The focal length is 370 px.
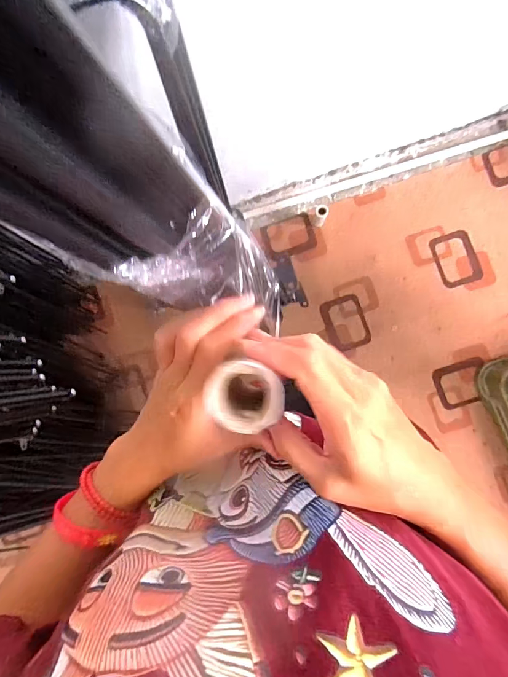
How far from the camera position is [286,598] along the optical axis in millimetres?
166

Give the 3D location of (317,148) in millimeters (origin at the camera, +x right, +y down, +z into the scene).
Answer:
(216, -653, 1283)

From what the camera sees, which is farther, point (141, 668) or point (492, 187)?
point (492, 187)

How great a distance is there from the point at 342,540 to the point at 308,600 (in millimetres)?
31

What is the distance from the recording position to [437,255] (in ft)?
4.199

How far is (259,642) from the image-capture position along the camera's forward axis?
154 millimetres

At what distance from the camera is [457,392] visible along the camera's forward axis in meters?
1.227

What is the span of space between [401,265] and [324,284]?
26.7cm

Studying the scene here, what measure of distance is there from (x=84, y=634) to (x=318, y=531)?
4.60 inches

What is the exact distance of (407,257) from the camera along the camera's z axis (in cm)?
127.5

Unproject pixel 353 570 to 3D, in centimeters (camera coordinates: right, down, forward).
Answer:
(4.4, 10.4, 16.8)

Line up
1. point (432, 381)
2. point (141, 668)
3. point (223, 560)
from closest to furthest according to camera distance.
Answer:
1. point (141, 668)
2. point (223, 560)
3. point (432, 381)

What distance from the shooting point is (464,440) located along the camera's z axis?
1212mm

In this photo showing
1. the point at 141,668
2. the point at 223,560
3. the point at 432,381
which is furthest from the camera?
the point at 432,381

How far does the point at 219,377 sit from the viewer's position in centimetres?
18.3

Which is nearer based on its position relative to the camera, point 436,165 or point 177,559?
point 177,559

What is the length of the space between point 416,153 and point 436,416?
2.997 ft

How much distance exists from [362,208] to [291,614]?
52.37 inches

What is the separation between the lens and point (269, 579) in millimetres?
175

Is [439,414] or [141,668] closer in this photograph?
[141,668]

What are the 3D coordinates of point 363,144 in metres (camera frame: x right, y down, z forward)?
(0.381, -0.678, 1.307)

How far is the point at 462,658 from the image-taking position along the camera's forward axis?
0.472 feet

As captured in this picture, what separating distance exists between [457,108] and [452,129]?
0.219ft
